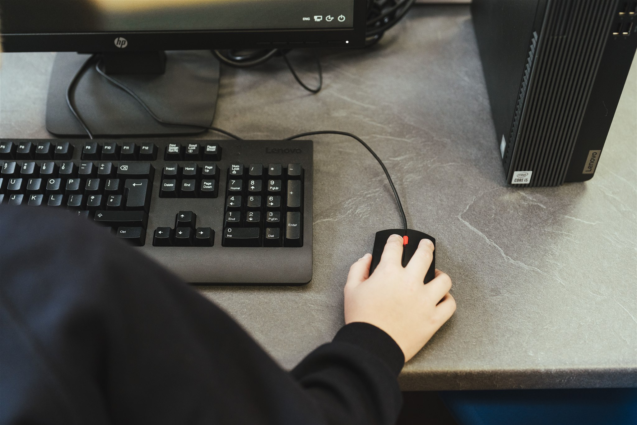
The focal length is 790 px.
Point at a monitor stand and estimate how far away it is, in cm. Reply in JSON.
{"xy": [123, 110], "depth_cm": 96.4}
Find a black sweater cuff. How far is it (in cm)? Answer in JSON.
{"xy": [373, 343], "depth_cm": 73.7}
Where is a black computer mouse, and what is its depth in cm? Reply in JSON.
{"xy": [406, 248], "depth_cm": 81.3}
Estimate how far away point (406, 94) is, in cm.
99.9
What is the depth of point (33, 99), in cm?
99.8
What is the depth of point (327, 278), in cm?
81.3
